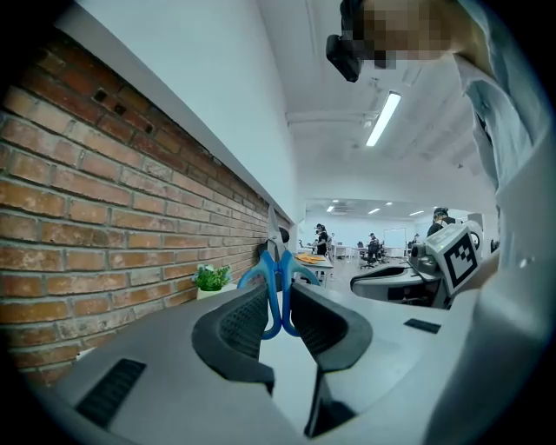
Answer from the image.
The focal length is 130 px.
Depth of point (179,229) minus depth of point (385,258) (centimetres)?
-377 cm
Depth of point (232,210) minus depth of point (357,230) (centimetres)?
-383 cm
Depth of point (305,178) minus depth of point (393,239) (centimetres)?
-89 cm
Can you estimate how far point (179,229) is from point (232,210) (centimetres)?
40 cm
